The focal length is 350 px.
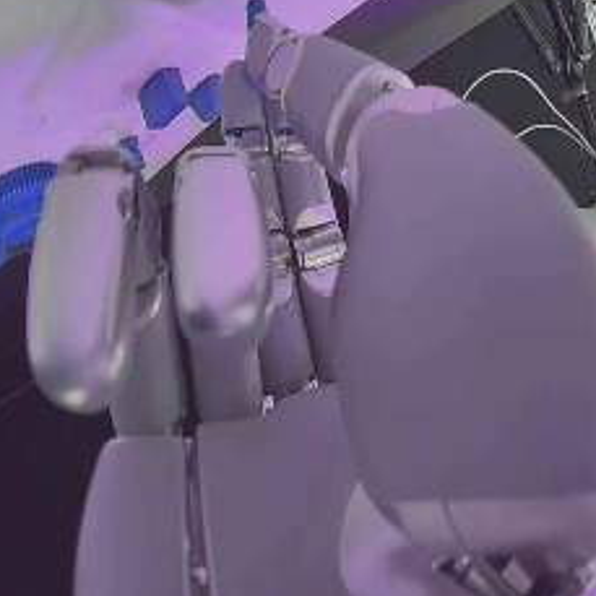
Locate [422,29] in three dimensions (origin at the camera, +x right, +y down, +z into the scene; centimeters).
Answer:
(14.7, -25.8, 35.0)

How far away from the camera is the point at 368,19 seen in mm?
239

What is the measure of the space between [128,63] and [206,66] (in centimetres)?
5.0

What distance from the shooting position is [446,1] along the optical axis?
0.946 ft

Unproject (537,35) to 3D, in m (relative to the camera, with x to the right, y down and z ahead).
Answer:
(0.435, -0.370, 0.456)

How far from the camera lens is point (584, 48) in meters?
0.410

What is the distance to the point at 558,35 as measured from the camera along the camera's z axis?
1.507ft

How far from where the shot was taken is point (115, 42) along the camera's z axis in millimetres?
117

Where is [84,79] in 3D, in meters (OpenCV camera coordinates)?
(-0.097, -0.067, 0.128)

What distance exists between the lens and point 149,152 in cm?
24.9

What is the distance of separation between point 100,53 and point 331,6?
0.455 feet

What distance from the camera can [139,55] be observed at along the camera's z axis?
0.436ft

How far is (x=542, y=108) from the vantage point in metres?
0.498

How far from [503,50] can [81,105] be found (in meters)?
0.658

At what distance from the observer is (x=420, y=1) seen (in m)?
0.252
